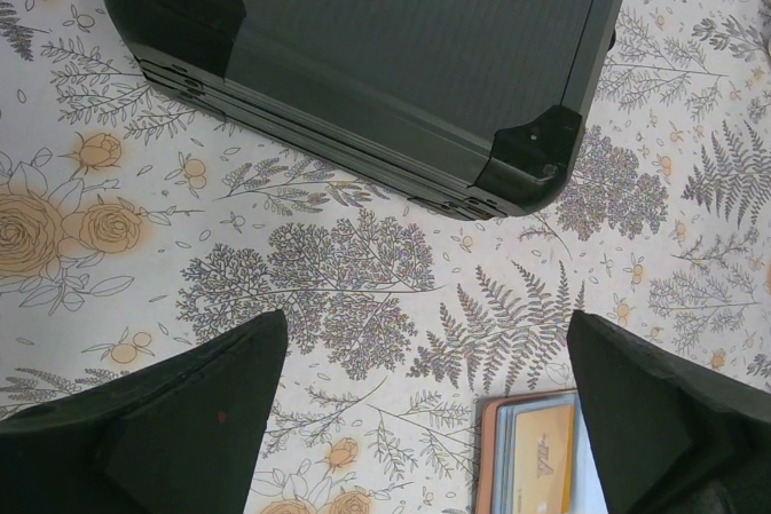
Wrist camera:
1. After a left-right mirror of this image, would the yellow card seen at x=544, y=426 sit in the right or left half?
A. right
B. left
B. left
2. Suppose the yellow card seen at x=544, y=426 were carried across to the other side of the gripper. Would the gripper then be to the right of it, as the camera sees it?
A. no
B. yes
B. yes
